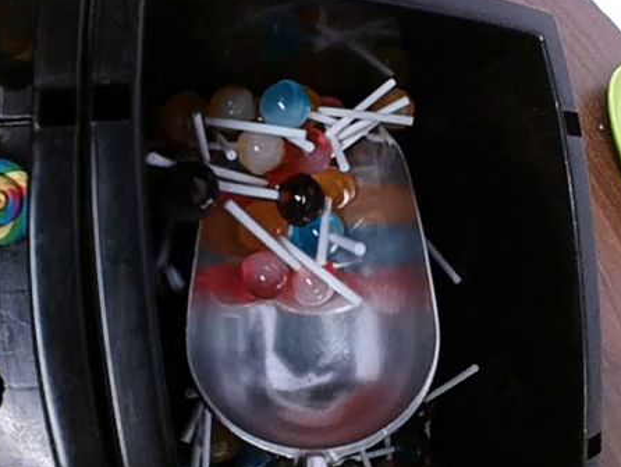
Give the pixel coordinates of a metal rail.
Not found
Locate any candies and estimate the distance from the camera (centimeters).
(270, 103), 12.8 centimetres
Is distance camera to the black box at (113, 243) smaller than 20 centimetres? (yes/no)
Yes
